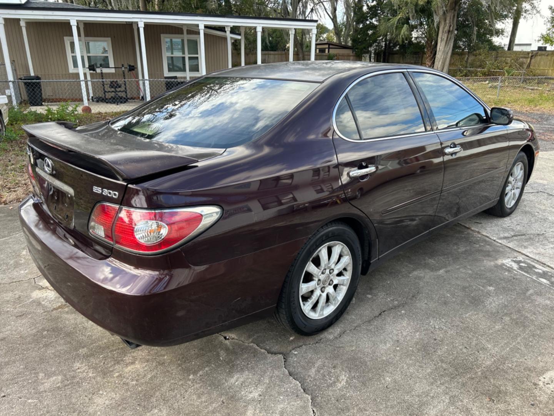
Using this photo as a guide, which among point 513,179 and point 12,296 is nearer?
point 12,296

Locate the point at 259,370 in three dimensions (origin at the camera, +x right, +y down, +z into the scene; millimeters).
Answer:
(-100, 930, 2383)

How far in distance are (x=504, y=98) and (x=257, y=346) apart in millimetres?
17618

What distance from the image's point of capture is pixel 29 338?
8.59 feet

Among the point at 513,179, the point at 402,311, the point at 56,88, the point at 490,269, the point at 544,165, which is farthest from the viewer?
the point at 56,88

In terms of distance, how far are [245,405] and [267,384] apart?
0.18 meters

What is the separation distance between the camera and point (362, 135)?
8.81 feet

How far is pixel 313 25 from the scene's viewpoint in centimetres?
1622

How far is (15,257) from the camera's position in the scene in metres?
3.65

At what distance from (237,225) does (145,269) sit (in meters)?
0.46

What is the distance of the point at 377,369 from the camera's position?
2.39 metres

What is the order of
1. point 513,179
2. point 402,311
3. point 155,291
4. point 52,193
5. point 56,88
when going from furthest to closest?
1. point 56,88
2. point 513,179
3. point 402,311
4. point 52,193
5. point 155,291

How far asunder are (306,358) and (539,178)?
18.2 ft

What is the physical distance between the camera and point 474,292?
10.5 ft

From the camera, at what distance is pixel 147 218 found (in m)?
1.83

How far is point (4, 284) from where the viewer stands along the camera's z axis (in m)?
3.22

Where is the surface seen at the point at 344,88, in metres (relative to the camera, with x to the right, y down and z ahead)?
(0.43, -0.77, 2.67)

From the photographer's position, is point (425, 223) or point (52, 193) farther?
point (425, 223)

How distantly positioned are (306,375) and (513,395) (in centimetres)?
111

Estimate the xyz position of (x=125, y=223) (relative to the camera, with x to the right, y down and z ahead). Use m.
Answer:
(-0.68, 0.07, 1.87)

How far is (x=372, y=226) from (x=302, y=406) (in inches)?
47.8

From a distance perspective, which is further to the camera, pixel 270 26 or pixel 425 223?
pixel 270 26

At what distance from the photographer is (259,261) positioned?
84.2 inches
